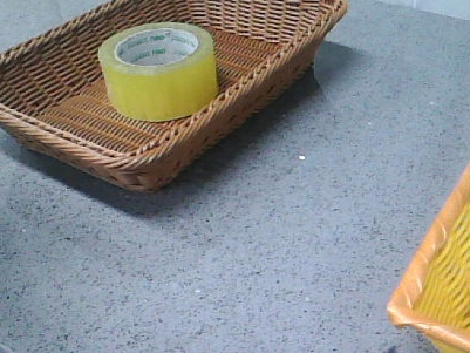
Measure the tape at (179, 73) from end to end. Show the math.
Actual size: about 10.5 cm
Opposite edges: (104, 78), (215, 65)
Size in the image = sqrt((215 - 104)^2 + (78 - 65)^2) = 112 px
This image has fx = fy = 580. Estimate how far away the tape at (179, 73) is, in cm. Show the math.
Distance from the camera = focal length * actual size / size in the image = 580 * 10.5 / 112 = 54.4 cm
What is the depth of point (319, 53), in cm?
66.8
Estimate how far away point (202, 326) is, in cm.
39.8
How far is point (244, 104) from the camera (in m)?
0.527
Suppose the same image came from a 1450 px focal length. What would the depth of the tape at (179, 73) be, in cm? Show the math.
Distance from the camera = focal length * actual size / size in the image = 1450 * 10.5 / 112 = 135.9 cm
